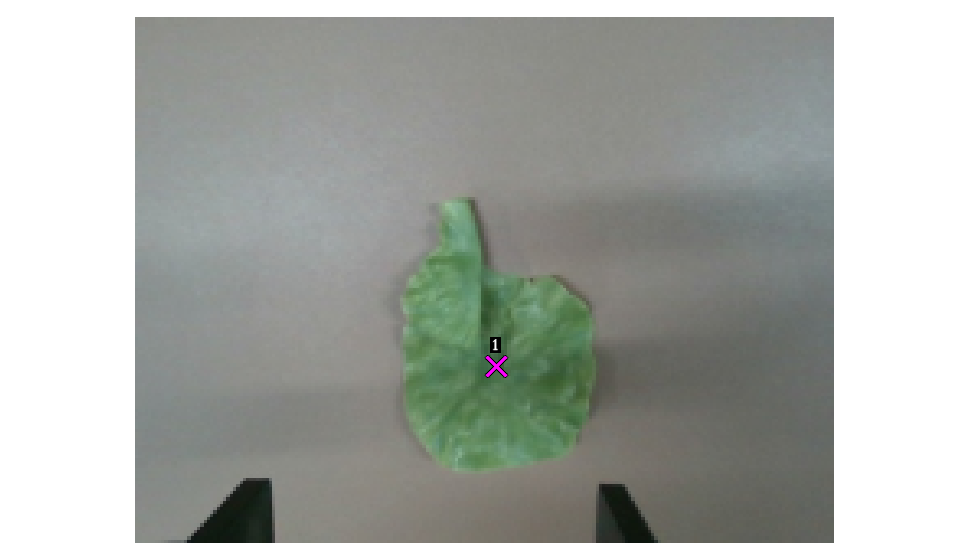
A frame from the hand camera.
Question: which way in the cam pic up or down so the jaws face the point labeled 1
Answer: Up.

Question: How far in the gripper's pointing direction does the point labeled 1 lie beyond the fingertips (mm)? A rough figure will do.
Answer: About 136 millimeters.

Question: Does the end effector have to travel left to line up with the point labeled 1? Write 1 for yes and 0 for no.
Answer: 0

